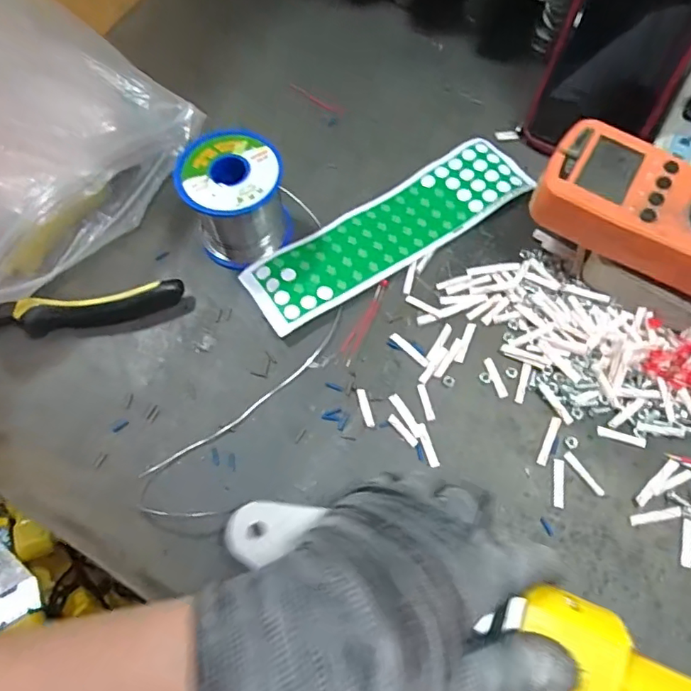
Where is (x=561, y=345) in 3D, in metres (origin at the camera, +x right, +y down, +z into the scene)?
(0.137, 0.000, 0.333)

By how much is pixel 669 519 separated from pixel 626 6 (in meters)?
0.44

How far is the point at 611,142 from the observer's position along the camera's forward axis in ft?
1.04

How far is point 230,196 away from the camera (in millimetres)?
323

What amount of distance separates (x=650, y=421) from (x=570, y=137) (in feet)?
0.58

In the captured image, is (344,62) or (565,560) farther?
(344,62)

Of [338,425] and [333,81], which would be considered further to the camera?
[333,81]

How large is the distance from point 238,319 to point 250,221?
0.07 metres

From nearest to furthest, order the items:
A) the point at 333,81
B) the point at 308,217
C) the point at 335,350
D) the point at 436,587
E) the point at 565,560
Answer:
1. the point at 436,587
2. the point at 565,560
3. the point at 335,350
4. the point at 308,217
5. the point at 333,81

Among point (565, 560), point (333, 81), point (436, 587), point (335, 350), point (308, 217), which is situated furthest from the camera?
point (333, 81)

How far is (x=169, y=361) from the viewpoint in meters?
0.34

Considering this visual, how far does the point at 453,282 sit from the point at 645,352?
0.13 metres

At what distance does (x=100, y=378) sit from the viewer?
0.34 m

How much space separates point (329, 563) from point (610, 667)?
134mm

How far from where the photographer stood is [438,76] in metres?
0.45

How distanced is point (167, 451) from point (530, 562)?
21.1cm

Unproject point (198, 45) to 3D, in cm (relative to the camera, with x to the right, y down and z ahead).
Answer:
(-12.7, -25.9, 45.4)

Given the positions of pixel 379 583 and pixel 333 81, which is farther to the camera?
pixel 333 81

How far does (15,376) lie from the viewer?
346 millimetres

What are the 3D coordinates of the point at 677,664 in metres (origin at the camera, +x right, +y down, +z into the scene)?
(0.174, 0.167, 0.276)

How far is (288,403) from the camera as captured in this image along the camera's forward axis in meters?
0.33

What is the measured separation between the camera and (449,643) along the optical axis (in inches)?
7.57

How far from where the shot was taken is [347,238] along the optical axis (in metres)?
0.37
